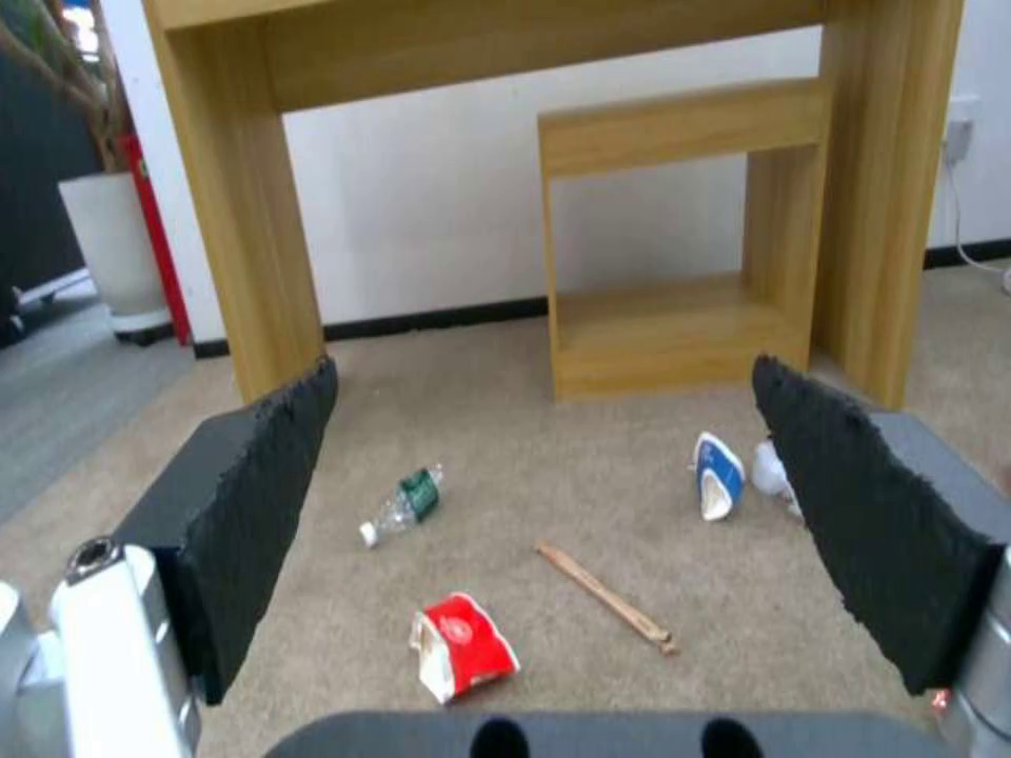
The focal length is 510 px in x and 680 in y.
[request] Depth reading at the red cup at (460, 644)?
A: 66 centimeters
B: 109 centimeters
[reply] A
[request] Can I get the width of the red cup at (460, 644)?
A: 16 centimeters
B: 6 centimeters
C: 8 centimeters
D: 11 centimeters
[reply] D
